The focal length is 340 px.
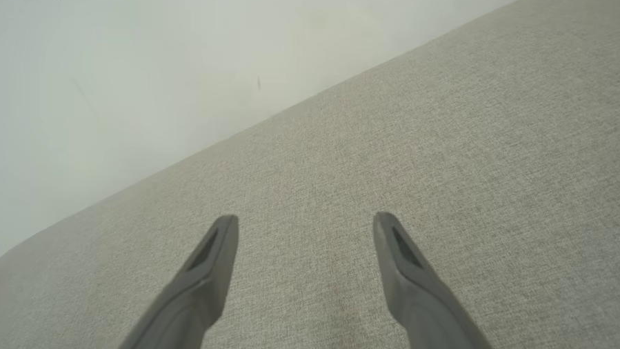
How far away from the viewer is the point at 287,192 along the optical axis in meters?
0.27

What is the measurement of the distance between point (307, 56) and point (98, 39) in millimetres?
324

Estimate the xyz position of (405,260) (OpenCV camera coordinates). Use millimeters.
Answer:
(25, 22, 86)

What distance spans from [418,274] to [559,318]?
9.8 cm

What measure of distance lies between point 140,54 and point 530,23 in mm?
531

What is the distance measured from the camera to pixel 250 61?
0.56 meters

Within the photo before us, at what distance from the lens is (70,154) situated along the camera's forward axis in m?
0.65

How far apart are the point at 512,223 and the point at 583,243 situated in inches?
1.24

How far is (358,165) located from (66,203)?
28.33 inches

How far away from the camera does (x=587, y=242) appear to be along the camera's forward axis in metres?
0.15

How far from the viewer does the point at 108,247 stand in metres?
0.35

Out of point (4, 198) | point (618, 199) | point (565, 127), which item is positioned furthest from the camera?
point (4, 198)

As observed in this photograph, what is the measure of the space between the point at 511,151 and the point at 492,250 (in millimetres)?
73

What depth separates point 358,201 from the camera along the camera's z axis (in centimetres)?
22.9

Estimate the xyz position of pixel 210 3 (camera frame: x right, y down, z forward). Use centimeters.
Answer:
(-14.4, -24.7, 52.0)

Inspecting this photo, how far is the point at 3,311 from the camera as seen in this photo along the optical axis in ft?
1.18

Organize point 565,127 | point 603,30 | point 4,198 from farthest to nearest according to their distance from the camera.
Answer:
1. point 4,198
2. point 603,30
3. point 565,127

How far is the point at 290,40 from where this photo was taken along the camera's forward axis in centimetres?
54.6

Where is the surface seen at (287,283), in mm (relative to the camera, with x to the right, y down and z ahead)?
(-14, 67, 203)

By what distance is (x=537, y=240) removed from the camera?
157mm

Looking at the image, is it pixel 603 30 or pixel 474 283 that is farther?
pixel 603 30

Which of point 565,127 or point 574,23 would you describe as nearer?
point 565,127
